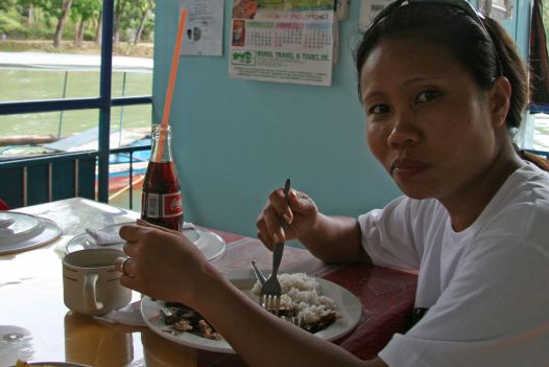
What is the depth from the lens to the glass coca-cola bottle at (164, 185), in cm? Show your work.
Opposite edges: (159, 124), (159, 226)
True span across the line of sight ~ 20.1 cm
Span in the image = 226 - 124 = 102 px
Focal length ~ 580 px
Depth = focal length * true span / span in the image = 580 * 20.1 / 102 = 114.3 cm
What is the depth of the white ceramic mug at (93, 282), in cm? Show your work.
Opposite edges: (63, 293), (132, 293)
True span across the line of sight ~ 11.6 cm
Span in the image = 132 - 63 = 69 px
Depth = focal length * true span / span in the image = 580 * 11.6 / 69 = 97.5 cm
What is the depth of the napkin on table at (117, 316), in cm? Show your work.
Opposite edges: (94, 318), (141, 308)
True span across the line of sight ~ 8.2 cm
Span in the image = sqrt((141 - 94)**2 + (318 - 308)**2) = 48 px
Depth = focal length * true span / span in the image = 580 * 8.2 / 48 = 99.1 cm
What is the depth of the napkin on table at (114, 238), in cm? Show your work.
Opposite edges: (90, 237), (192, 223)
True span across the line of sight ~ 24.1 cm
Span in the image = sqrt((192 - 90)**2 + (237 - 223)**2) = 103 px
Depth = focal length * true span / span in the image = 580 * 24.1 / 103 = 135.7 cm
